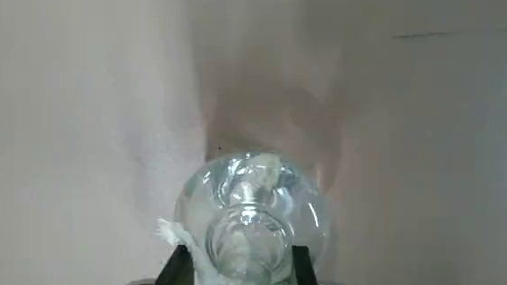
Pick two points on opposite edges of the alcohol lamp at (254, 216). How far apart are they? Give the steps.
Real span ≈ 7.3 cm
Edges: (196, 270), (301, 174)
Span in pixels = sqrt((301 - 196)^2 + (270 - 174)^2) = 142 px
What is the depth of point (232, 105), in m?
0.199
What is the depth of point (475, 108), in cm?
19.2
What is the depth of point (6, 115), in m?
0.208
